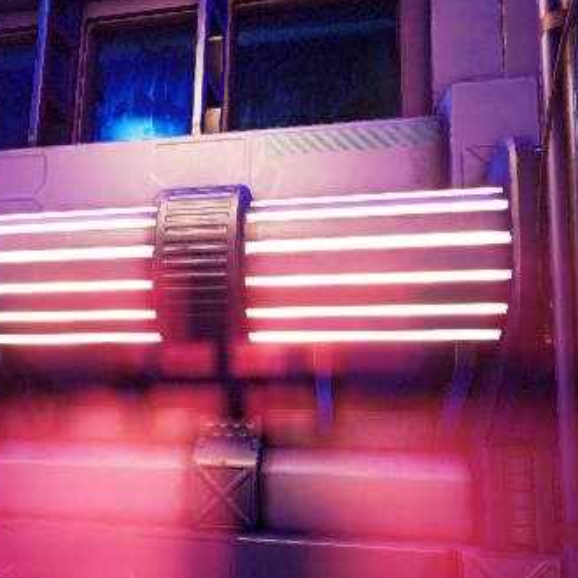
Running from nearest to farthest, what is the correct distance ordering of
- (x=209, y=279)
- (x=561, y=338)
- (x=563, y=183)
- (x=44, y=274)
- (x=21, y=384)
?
(x=561, y=338)
(x=563, y=183)
(x=209, y=279)
(x=44, y=274)
(x=21, y=384)

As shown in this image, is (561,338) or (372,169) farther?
(372,169)

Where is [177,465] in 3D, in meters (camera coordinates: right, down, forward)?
(-0.68, 1.08, 3.26)

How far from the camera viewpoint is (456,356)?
276 cm

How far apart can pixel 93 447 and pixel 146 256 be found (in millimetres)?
1476

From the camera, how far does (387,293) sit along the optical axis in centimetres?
265

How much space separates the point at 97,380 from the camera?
3.30m

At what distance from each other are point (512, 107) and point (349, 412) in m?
1.86

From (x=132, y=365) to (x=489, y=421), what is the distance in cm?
192

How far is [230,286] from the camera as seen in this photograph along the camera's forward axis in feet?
8.55

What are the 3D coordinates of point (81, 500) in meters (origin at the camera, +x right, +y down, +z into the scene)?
(-1.30, 1.32, 3.22)

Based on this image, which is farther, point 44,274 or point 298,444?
point 298,444

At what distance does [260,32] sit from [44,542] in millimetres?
3930

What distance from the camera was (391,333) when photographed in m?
2.73

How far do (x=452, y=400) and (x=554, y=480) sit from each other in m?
0.62

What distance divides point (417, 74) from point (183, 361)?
2613 mm

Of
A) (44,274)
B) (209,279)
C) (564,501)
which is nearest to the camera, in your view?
(564,501)

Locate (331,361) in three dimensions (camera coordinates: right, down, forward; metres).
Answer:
(0.20, 0.38, 2.80)

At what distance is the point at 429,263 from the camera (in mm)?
2638

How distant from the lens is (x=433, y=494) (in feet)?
10.1

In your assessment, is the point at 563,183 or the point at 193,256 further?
the point at 193,256

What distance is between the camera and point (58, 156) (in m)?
3.64

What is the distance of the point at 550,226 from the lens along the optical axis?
2181mm
